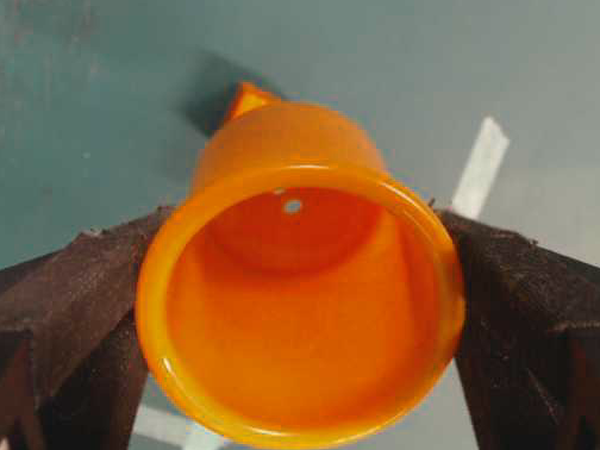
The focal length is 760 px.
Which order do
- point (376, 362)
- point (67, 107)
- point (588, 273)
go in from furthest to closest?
point (67, 107), point (376, 362), point (588, 273)

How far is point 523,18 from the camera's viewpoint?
0.277 metres

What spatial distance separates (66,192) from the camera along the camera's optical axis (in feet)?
0.907

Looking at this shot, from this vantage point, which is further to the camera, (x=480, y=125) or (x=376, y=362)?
(x=480, y=125)

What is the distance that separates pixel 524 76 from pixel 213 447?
0.192 m

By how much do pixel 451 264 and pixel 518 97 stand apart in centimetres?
17.7

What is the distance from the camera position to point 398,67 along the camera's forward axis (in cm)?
27.7

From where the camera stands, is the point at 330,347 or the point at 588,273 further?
the point at 330,347

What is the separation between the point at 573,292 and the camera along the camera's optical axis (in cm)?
9.9

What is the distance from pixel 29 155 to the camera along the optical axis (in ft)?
0.889

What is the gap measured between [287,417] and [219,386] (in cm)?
1.4

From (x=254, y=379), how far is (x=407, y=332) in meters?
0.031

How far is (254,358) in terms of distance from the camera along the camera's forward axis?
15.4 cm

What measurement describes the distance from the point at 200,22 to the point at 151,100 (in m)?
0.033

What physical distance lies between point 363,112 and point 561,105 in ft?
0.251

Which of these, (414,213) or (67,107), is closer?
(414,213)

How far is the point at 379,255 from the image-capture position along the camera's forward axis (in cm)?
16.6

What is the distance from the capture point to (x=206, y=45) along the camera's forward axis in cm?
26.7

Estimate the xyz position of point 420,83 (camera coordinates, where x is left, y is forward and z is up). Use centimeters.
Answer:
(-4.5, 28.0, 5.2)

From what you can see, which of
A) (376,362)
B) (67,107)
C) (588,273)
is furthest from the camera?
(67,107)

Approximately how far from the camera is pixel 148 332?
4.98 inches

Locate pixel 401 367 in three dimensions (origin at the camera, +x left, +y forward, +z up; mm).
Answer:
(-19, 144, -27)

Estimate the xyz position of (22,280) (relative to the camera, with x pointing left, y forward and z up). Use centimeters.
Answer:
(3.7, 10.1, -0.7)
